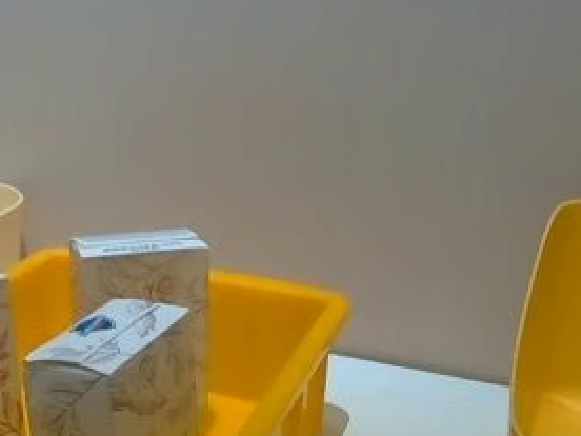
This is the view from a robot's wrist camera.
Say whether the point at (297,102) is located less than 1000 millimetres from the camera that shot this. Yes
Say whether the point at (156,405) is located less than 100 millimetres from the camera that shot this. No
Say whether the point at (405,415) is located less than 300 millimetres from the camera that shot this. No
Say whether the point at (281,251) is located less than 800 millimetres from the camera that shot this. Yes
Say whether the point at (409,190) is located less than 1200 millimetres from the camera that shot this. Yes
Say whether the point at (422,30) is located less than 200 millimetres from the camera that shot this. No
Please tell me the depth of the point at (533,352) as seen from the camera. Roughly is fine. 460 millimetres
